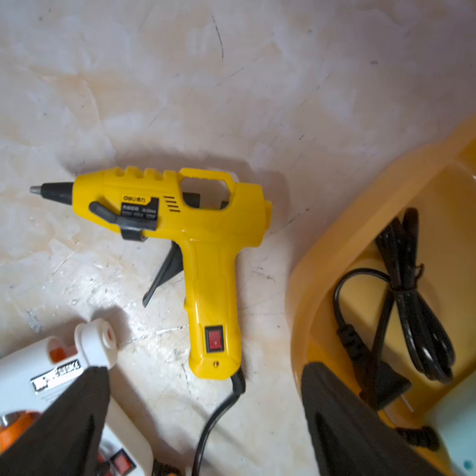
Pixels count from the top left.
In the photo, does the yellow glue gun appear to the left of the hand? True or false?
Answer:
True.
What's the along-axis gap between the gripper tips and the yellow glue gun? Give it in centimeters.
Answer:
Roughly 7.7 cm.
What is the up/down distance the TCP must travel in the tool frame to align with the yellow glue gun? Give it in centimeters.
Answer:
Up: 3.7 cm.
